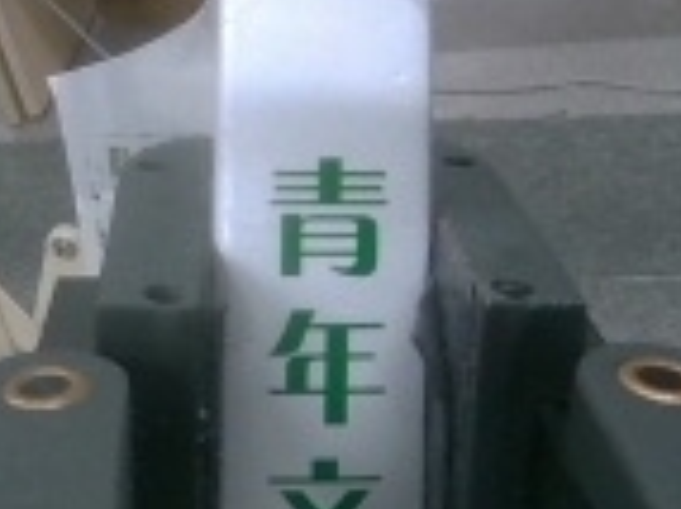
depth to the spot at pixel (x=269, y=492) - 0.09 m
depth to the spot at pixel (x=411, y=454) - 0.09 m
depth to the spot at pixel (x=11, y=225) - 1.58 m
depth to the spot at pixel (x=654, y=40) - 1.76 m
depth to the spot at pixel (x=592, y=107) - 1.65 m
depth to the spot at pixel (x=659, y=49) - 1.73 m
the spot at pixel (x=11, y=225) distance from the spot at pixel (x=354, y=506) - 1.58 m
